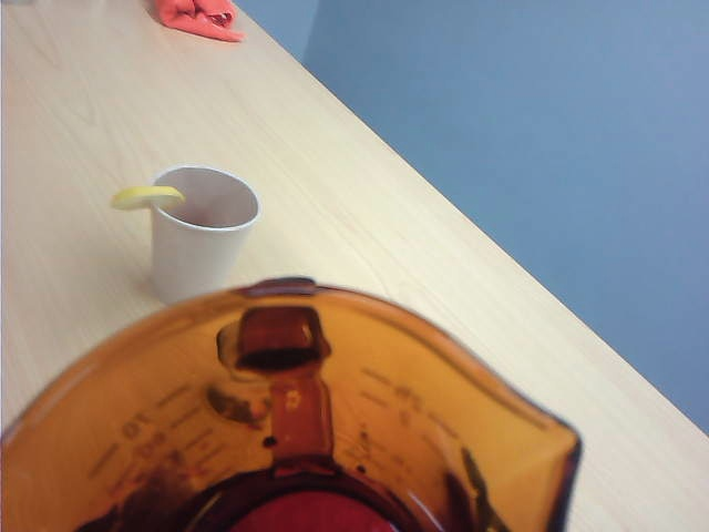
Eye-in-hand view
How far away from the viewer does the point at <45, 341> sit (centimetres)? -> 33.5 cm.
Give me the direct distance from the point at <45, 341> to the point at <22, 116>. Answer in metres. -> 0.280 m.
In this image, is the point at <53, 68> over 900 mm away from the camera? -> No.
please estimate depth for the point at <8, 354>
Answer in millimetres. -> 320 mm.
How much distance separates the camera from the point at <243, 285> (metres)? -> 0.437 m.
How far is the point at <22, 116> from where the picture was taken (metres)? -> 0.494 m.
